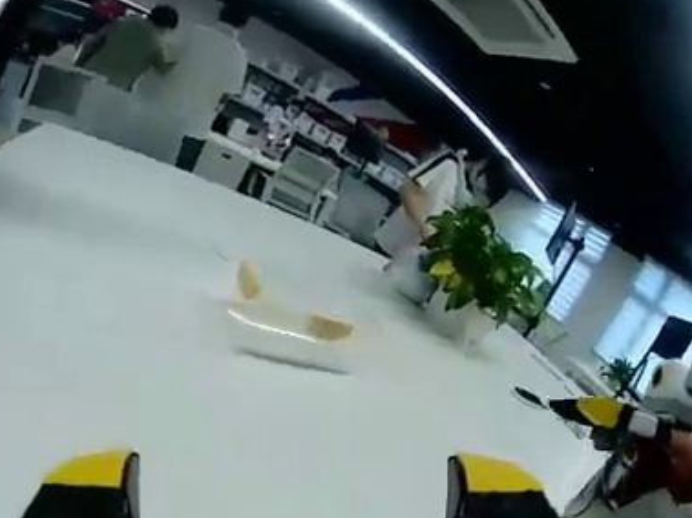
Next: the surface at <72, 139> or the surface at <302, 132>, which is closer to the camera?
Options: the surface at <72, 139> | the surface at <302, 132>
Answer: the surface at <72, 139>
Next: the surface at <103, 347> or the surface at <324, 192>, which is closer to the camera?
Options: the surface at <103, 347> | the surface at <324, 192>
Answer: the surface at <103, 347>
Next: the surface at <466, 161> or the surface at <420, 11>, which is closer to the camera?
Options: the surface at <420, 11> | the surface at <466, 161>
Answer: the surface at <466, 161>
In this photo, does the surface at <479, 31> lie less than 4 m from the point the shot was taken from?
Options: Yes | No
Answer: Yes
